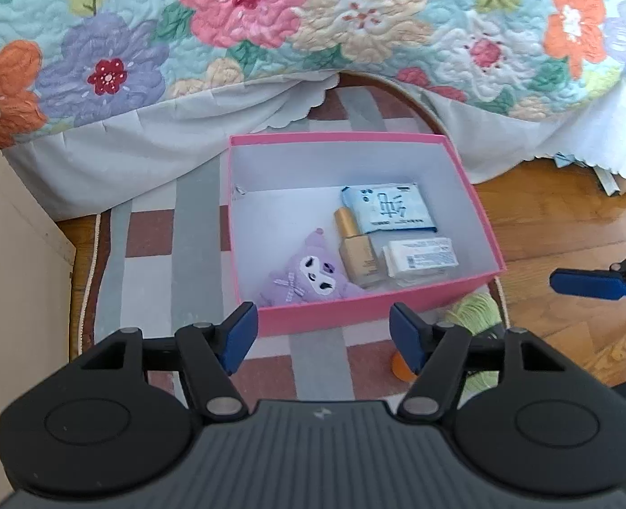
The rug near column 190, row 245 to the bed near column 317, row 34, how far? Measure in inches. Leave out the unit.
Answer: 11.9
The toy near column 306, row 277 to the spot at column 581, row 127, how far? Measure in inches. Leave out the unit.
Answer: 25.2
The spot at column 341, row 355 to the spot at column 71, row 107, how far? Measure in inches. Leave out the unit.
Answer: 16.9
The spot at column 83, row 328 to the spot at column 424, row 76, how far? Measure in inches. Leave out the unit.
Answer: 21.3
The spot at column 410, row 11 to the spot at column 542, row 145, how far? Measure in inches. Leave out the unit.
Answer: 18.4
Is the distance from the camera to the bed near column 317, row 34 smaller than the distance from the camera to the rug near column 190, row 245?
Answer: Yes
